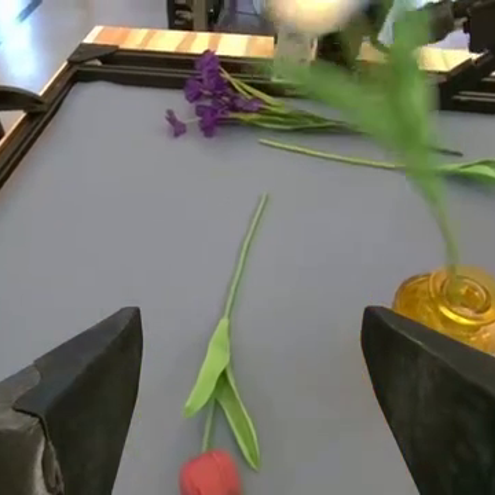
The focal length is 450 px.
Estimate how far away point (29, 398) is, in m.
0.06
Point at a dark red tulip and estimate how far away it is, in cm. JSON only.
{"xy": [211, 470], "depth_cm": 27.4}
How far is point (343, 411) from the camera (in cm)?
33.1
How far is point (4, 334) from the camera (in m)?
0.37
